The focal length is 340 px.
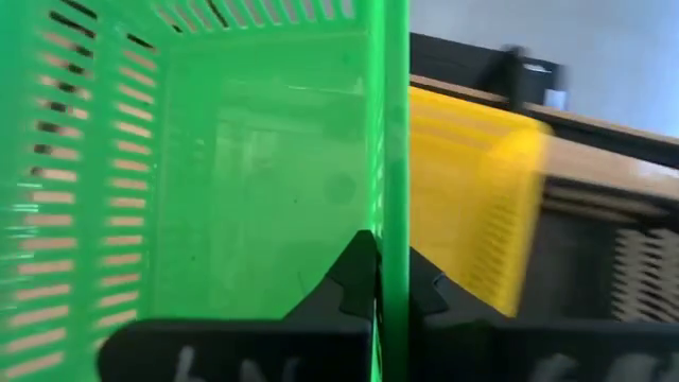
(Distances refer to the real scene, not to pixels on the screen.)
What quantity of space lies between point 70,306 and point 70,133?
0.083 m

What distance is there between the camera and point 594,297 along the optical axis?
27.2 centimetres

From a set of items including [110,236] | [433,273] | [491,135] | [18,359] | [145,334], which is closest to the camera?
[145,334]

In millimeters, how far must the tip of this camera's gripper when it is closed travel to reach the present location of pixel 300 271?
75

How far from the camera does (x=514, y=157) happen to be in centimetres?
23.5

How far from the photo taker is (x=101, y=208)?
6.92 inches

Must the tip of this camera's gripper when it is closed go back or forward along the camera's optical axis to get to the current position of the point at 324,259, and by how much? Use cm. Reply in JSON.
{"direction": "forward", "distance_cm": 6.4}

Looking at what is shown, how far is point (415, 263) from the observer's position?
7.9 centimetres

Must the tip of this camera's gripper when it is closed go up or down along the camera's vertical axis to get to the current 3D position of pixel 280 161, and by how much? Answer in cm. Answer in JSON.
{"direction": "up", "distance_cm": 3.4}

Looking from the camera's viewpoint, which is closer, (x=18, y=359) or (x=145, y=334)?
(x=145, y=334)

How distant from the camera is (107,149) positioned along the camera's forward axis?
7.02 inches

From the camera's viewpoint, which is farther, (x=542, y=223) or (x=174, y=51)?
(x=542, y=223)

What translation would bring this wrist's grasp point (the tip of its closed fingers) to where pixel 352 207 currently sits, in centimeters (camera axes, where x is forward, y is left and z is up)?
(6.4, 0.2, 1.1)

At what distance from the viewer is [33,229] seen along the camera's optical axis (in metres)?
0.150

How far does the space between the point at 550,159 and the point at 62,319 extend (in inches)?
13.72

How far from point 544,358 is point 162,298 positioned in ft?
0.660

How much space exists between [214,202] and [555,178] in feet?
0.875

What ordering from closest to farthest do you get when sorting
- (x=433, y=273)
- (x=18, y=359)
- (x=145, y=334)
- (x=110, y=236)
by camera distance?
(x=145, y=334) → (x=433, y=273) → (x=18, y=359) → (x=110, y=236)

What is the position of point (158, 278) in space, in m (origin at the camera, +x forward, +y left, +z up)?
(0.193, 0.101, -0.049)

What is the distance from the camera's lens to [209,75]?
19.7cm

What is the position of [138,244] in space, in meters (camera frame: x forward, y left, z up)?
(0.191, 0.111, -0.030)

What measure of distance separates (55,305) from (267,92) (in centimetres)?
14.5

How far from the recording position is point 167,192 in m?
0.197

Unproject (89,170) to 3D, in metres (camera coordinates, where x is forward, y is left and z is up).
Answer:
(0.171, 0.124, 0.011)

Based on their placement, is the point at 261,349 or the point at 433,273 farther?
the point at 433,273

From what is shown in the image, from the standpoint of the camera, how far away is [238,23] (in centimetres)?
19.3

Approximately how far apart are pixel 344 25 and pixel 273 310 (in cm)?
15.4
